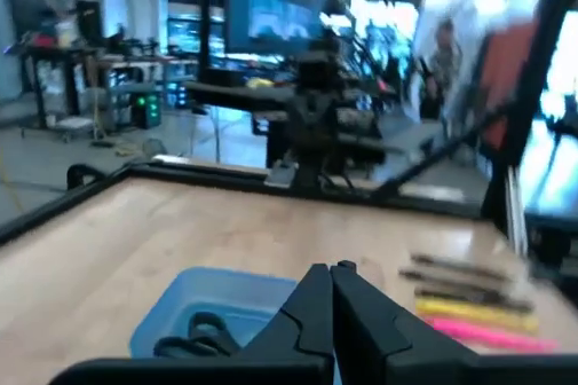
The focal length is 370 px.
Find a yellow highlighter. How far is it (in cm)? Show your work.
Position in the image: (495, 316)
Opposite edges: (415, 304), (538, 324)
Size in the image = sqrt((538 - 415)^2 + (324 - 304)^2) = 125 px
Physical size ≈ 14.4 cm
Distance from the camera = focal length * physical size / size in the image = 370 * 14.4 / 125 = 42.6 cm
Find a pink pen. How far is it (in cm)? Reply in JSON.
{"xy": [464, 331], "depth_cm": 39.6}
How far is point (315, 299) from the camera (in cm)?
8.2
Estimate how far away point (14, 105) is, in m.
4.555
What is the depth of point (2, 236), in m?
0.481
